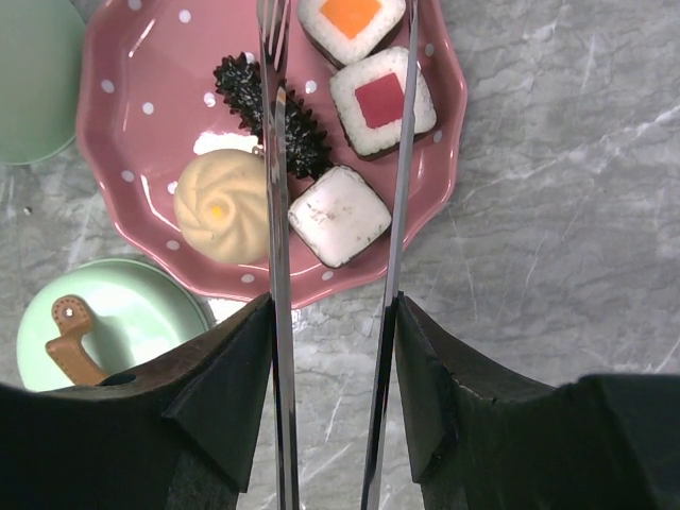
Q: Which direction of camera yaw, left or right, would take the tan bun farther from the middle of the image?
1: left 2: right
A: 2
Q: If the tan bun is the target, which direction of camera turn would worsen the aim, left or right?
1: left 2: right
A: 2
